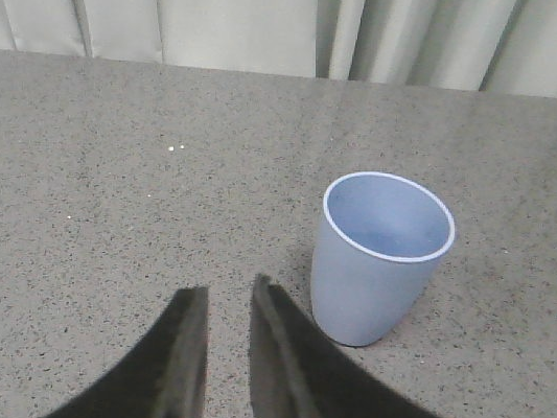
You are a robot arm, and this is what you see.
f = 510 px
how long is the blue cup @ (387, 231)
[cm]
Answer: 11.7 cm
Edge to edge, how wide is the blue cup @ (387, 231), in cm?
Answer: 6.9 cm
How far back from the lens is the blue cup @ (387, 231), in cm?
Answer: 36.0 cm
